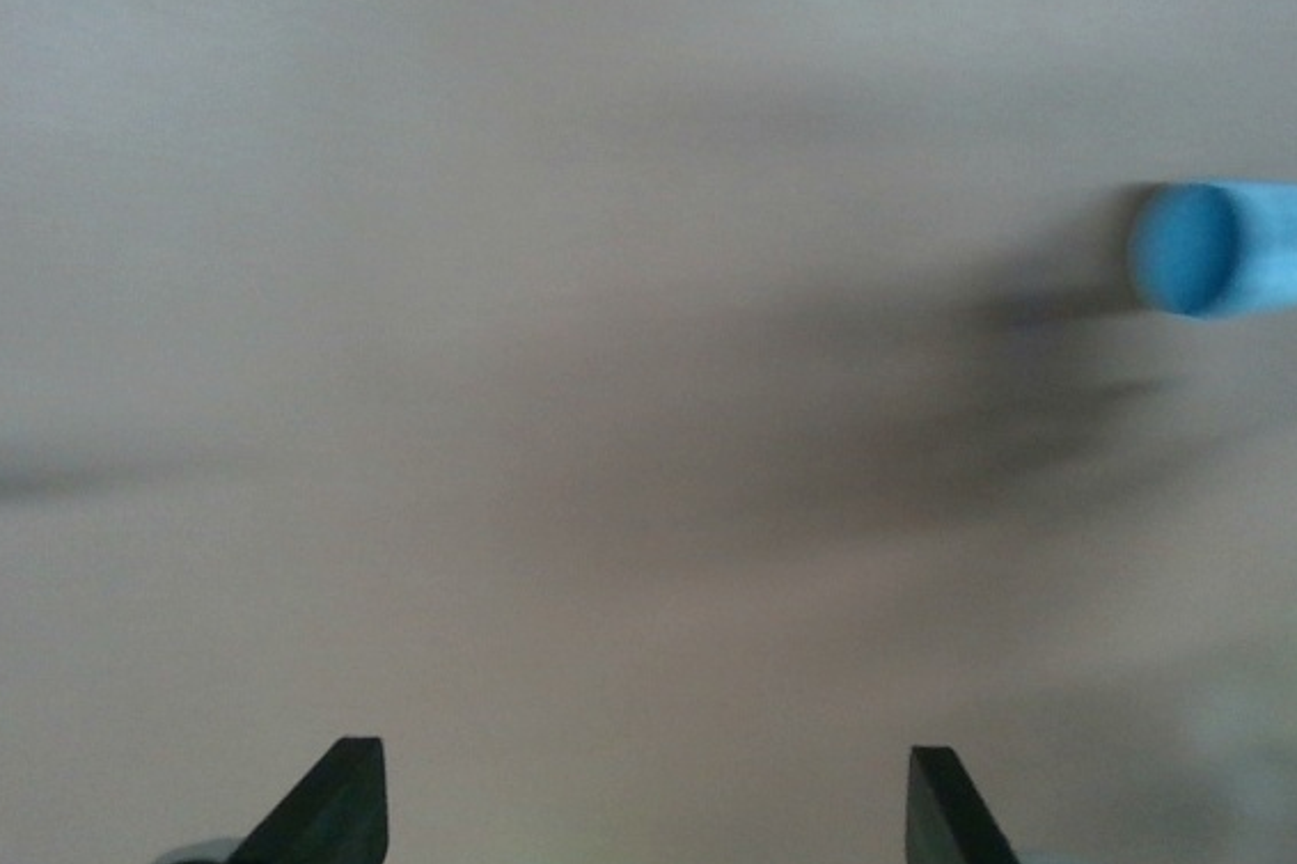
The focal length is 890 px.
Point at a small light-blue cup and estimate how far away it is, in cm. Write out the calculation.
Pixel: (1217, 248)
Edge pixels: (1262, 184), (1262, 310)
Size in pixels = 310 − 184 = 126 px
Physical size ≈ 7.0 cm
Distance from the camera = focal length × physical size ÷ size in pixels = 890 × 7.0 ÷ 126 = 49.4 cm
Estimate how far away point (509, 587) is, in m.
0.53
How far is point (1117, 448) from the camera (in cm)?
59.4
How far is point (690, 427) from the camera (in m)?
0.51
